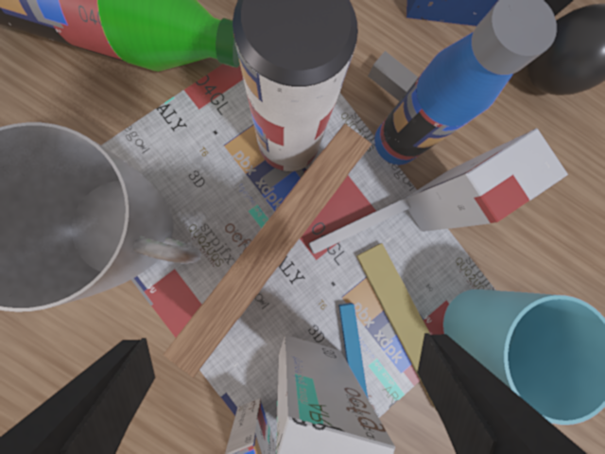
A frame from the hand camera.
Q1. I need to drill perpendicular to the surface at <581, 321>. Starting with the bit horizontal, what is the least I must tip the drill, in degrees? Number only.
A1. 4

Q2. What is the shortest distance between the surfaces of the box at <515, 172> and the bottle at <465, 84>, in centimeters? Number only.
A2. 2.5

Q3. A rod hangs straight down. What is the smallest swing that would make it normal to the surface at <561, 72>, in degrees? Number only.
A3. 79

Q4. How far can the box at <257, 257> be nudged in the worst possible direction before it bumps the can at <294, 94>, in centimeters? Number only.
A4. 0.8

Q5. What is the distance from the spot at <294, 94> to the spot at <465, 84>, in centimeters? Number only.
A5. 9.3

